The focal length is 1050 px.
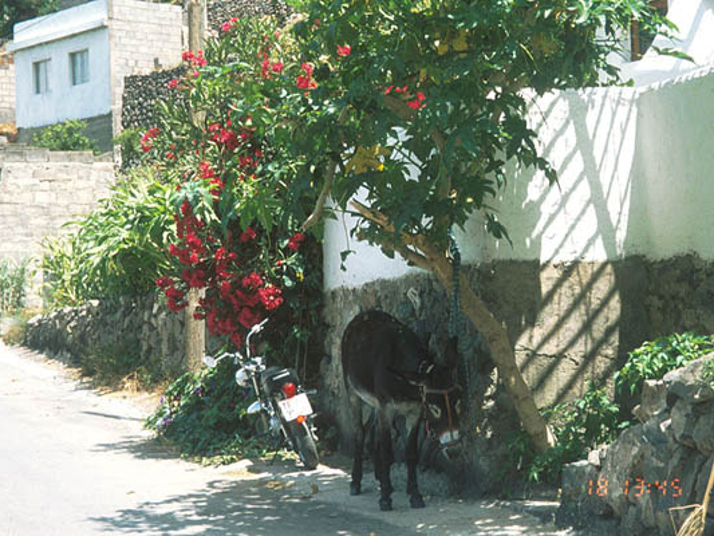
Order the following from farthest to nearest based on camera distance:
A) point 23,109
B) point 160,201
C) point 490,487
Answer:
point 23,109
point 160,201
point 490,487

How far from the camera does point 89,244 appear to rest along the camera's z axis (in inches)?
762

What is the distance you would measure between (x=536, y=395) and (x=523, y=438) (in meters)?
0.48

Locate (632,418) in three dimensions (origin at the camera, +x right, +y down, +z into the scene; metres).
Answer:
(2.12, 1.16, 8.00)

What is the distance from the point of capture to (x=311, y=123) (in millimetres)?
7243

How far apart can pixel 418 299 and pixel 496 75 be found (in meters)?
2.66

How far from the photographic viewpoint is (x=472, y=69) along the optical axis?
6531 millimetres

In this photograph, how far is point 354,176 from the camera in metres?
7.33

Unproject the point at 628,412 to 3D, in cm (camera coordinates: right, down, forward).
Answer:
(210, 111, 806)

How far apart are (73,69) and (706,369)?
123 feet

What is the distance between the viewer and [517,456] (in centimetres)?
797

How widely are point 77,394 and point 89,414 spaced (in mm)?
1826

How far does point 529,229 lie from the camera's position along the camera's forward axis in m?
8.34

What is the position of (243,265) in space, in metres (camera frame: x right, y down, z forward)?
(-1.25, -0.02, 11.47)

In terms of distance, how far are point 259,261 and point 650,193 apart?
15.0ft

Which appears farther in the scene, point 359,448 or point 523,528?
point 359,448

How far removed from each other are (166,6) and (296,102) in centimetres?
3440

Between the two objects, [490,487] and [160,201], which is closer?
[490,487]

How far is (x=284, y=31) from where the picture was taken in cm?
1155

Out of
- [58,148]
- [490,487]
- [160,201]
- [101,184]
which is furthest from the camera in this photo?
[58,148]

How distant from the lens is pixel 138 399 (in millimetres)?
14781

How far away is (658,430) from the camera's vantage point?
6310mm

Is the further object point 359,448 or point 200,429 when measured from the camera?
point 200,429
